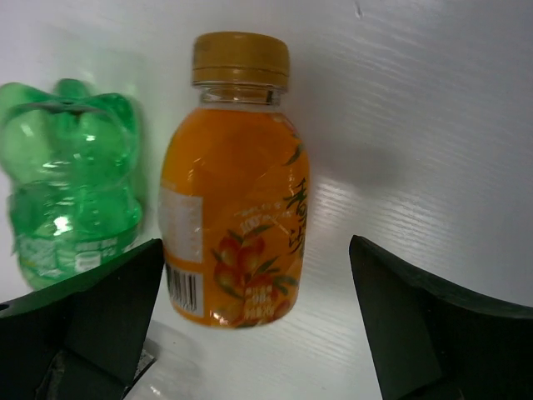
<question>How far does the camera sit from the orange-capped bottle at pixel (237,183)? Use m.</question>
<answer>0.122 metres</answer>
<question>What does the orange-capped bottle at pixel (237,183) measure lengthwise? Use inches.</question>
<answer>4.4 inches</answer>
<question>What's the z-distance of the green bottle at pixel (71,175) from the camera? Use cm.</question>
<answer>14.6 centimetres</answer>
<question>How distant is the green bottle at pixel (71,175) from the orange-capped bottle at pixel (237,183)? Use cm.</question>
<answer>8.1 centimetres</answer>
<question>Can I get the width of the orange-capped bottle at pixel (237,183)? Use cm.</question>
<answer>5.9 centimetres</answer>
